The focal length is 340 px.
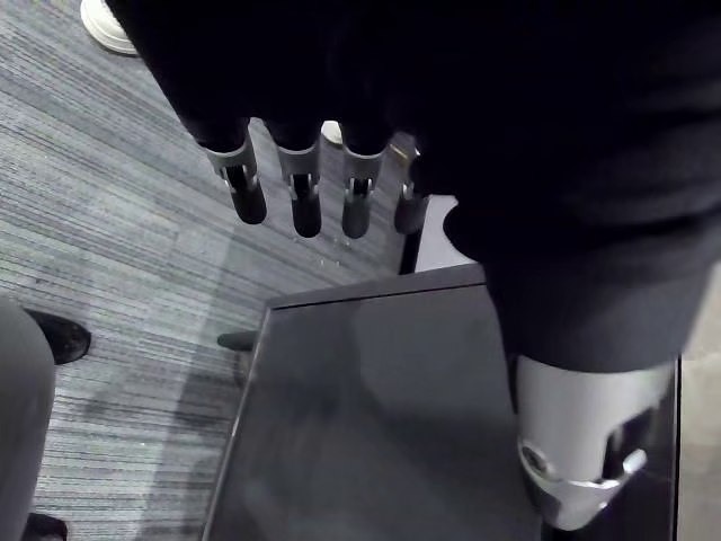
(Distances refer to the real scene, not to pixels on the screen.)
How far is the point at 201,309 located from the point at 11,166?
33.4cm

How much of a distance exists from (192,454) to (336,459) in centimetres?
46.4

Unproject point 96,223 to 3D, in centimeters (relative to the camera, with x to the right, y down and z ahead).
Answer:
(-43.5, -8.9, 53.9)

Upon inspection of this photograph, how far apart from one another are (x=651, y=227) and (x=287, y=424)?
0.368m

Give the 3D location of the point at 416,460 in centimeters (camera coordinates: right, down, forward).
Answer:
(3.1, 11.9, 22.1)

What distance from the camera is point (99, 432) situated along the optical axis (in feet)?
1.713

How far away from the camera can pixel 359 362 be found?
29.6cm

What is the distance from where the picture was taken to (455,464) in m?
0.200

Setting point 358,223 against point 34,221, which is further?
point 34,221

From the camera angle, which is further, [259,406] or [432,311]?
[259,406]

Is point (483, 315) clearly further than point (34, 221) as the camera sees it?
No

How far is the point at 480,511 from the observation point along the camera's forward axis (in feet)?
0.593

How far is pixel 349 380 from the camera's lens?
29.9 cm

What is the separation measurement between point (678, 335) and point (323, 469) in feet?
0.974

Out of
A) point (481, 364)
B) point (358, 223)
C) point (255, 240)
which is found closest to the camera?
point (358, 223)

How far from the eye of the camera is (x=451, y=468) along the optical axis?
201 mm

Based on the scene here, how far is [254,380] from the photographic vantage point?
0.434 m

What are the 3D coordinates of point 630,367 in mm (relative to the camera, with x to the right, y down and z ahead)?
(40, 14, 51)

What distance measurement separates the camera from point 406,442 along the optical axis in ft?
0.761

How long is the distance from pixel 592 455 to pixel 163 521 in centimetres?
74.4

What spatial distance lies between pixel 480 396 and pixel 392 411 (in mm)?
75

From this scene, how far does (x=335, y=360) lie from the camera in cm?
32.5

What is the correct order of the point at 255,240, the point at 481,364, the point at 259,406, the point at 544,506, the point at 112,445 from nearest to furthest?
the point at 544,506 < the point at 481,364 < the point at 259,406 < the point at 112,445 < the point at 255,240
